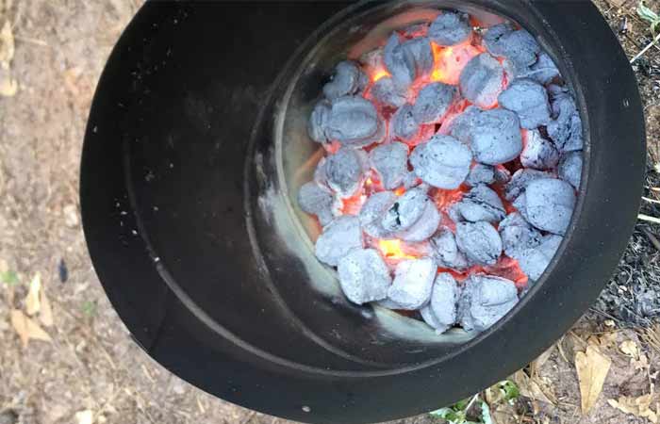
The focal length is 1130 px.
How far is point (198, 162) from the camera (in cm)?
98.6
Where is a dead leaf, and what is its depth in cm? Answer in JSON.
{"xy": [591, 375], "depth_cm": 103.4}
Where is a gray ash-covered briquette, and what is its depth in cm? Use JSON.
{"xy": [493, 136], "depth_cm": 95.5}
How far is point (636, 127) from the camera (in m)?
0.832
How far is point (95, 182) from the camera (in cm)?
91.0
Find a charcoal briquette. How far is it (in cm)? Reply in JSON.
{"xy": [441, 162], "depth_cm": 96.7}
